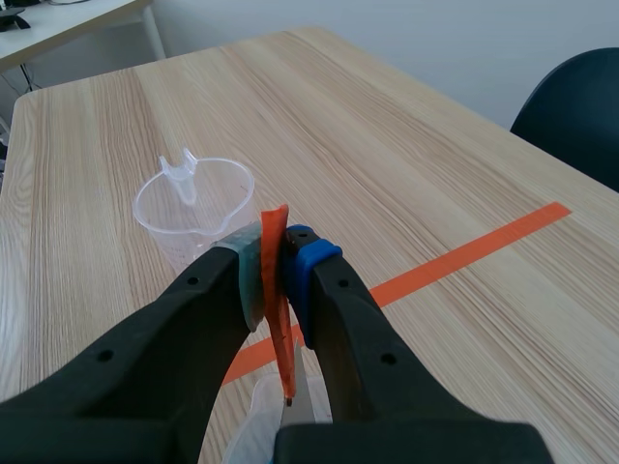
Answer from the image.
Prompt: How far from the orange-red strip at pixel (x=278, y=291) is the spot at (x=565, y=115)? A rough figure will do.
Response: 0.54 m

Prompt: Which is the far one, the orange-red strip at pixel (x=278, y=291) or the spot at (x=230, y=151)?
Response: the spot at (x=230, y=151)

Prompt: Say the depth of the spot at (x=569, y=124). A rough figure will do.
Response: 0.50 m

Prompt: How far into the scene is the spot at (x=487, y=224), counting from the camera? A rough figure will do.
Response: 0.36 m

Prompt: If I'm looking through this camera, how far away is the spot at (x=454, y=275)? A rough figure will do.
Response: 0.33 m

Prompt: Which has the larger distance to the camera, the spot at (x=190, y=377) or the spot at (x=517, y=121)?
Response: the spot at (x=517, y=121)

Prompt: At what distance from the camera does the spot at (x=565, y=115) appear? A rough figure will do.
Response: 0.50 m

